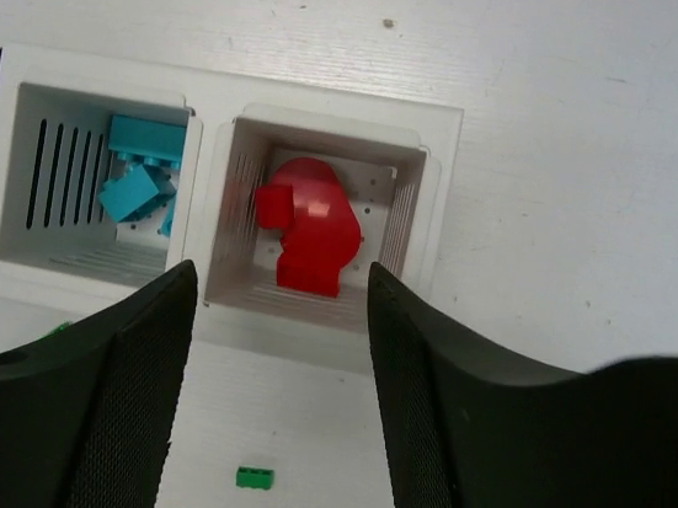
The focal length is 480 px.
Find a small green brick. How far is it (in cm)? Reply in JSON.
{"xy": [255, 477], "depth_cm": 32.2}
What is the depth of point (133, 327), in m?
0.094
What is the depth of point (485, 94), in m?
0.302
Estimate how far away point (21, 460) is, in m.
0.060
